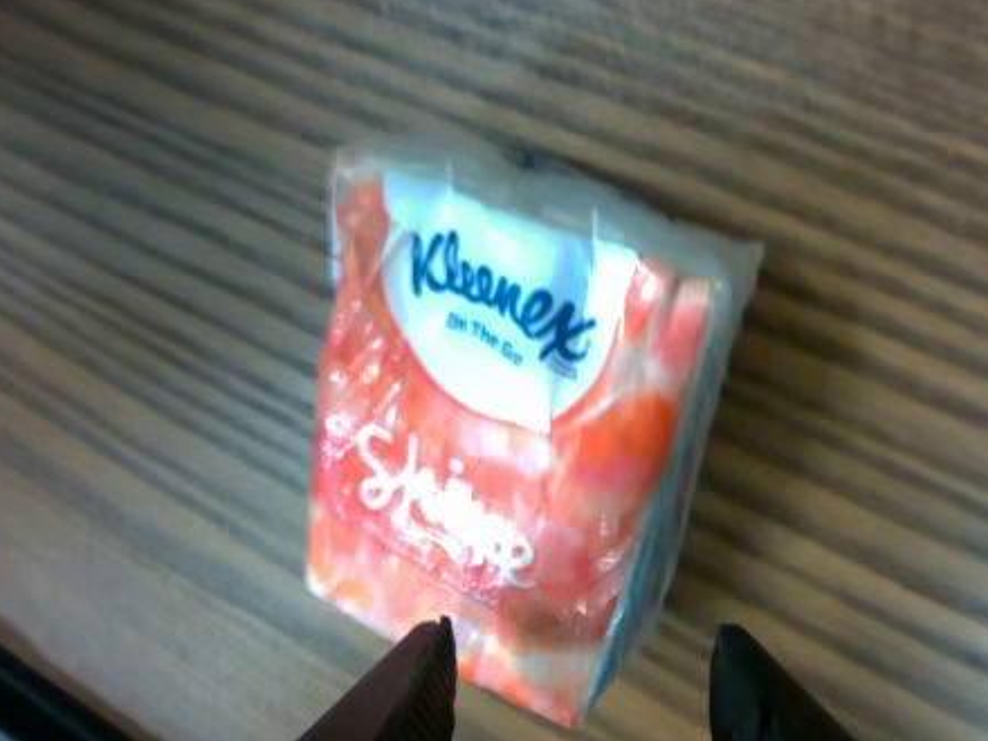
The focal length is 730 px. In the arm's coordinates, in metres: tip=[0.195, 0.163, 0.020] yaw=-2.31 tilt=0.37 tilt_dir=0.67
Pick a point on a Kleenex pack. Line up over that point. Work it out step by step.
Kleenex pack: pixel (510, 438)
Where the gripper would land: (595, 630)
Error right in the image ≈ -0.012 m
Error up in the image ≈ 0.026 m
Image right, in the arm's axes = (cos(yaw), sin(yaw)) = (cos(-2.31), sin(-2.31)) = (-0.674, -0.739)
Image up, in the arm's axes = (-sin(yaw), cos(yaw)) = (0.739, -0.674)
Move = error right · image right + error up · image up = -0.012 · (-0.674, -0.739) + 0.026 · (0.739, -0.674) = (0.027, -0.009) m
Target = tip + move = (0.195, 0.163) + (0.027, -0.009) = (0.222, 0.154) m
Distance to move = √(0.027² + (-0.009)²) = 0.028 m
Lined up before the move (within 0.02 m)? 0.028 ≥ 0.02, so no
